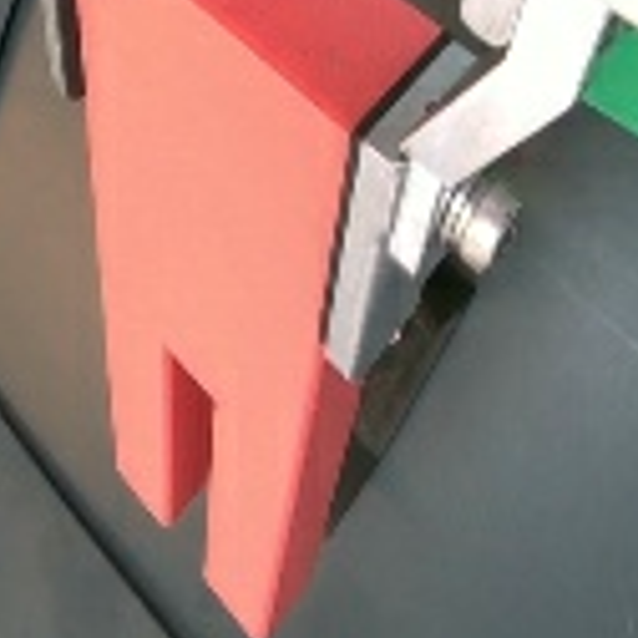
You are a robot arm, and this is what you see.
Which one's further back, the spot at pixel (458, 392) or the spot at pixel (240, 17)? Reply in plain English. The spot at pixel (458, 392) lies farther out.
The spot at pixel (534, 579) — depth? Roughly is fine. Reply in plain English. The spot at pixel (534, 579) sits about 15 in away.
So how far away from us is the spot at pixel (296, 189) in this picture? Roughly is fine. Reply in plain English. Its depth is about 5 in.
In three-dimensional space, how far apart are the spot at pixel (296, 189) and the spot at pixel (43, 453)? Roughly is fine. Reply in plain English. Somewhere around 16 in.
